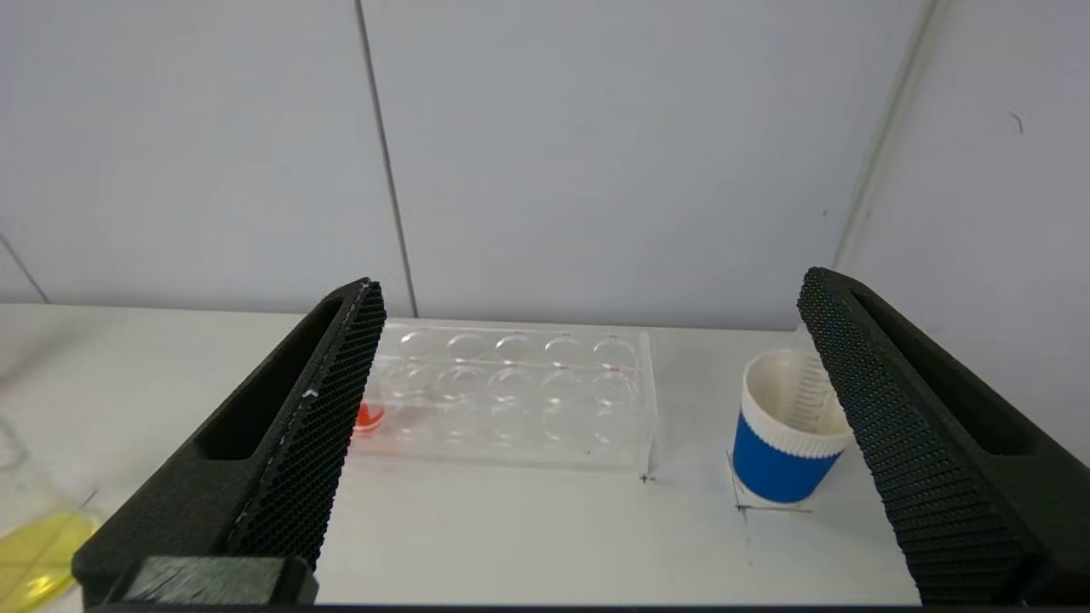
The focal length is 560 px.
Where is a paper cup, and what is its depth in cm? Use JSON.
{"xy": [793, 435], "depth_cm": 32.7}
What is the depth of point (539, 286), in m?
0.542
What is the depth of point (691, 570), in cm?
35.1
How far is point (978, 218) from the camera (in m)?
0.348
